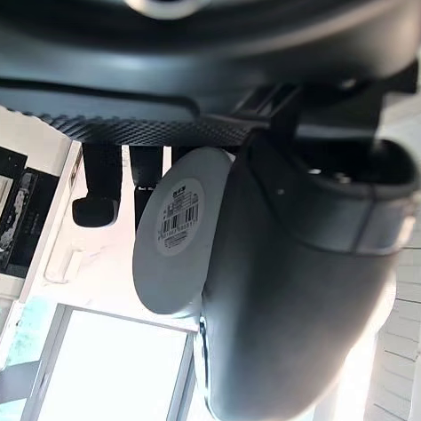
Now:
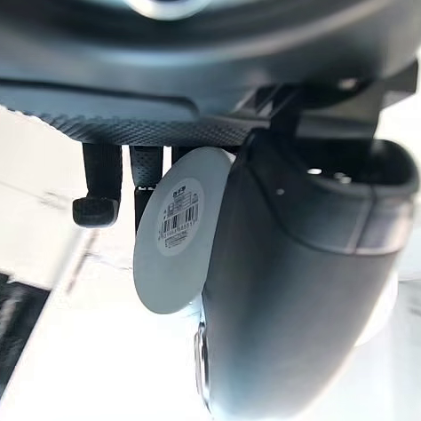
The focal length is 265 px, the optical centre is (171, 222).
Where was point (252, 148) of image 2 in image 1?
on the gripper
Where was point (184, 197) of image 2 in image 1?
moved
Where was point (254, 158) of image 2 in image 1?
on the gripper
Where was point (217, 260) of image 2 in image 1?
on the gripper
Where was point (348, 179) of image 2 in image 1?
on the gripper
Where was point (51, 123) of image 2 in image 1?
on the gripper
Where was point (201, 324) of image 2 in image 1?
on the gripper
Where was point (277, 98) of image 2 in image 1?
on the gripper
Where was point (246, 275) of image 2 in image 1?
on the gripper
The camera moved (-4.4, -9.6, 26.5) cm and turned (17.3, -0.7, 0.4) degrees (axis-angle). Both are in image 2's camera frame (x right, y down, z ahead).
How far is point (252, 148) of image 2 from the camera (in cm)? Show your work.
Same point in image 1: it moves with the camera, so can't triangulate
Estimated depth ≈ 5.2 cm
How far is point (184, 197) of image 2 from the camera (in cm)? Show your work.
Same point in image 1: it moved, so can't triangulate
Estimated depth ≈ 9.6 cm
